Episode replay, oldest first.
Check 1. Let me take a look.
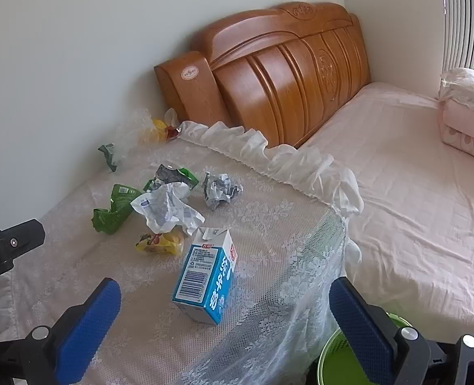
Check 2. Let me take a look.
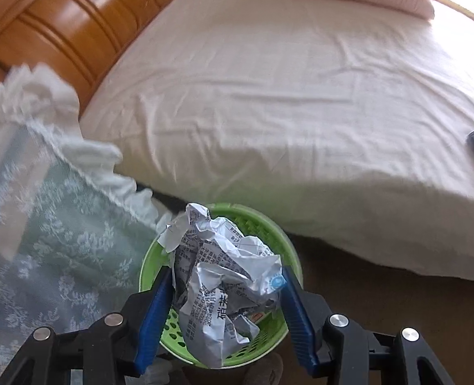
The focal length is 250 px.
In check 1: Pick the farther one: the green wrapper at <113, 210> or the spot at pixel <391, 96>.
The spot at pixel <391, 96>.
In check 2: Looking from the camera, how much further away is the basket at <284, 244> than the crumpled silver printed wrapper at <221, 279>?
Around 288 mm.
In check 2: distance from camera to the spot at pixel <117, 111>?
Around 645 mm.
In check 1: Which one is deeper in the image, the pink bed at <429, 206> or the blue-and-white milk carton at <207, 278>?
The pink bed.
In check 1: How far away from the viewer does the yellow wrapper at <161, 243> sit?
Around 363 mm.
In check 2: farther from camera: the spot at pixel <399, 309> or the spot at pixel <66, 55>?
The spot at pixel <399, 309>.
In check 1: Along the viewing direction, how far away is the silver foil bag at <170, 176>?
Around 429 mm.
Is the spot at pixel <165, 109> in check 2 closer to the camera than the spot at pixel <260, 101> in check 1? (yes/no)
Yes.
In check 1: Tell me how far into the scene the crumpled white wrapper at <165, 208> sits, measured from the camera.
Around 373 mm.
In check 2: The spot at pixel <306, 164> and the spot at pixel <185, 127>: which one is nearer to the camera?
The spot at pixel <306, 164>.
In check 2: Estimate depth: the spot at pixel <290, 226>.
Around 509 mm.
